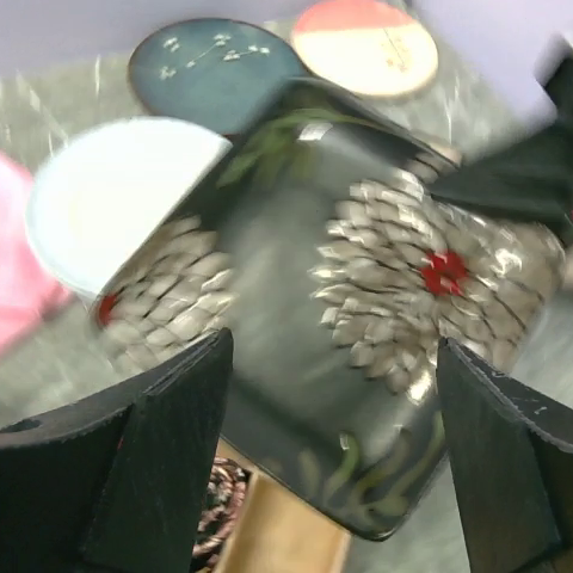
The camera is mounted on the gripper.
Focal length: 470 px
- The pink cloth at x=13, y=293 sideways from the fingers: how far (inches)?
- Left by 11.6 inches.
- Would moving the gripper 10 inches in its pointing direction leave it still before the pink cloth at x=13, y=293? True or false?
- False.
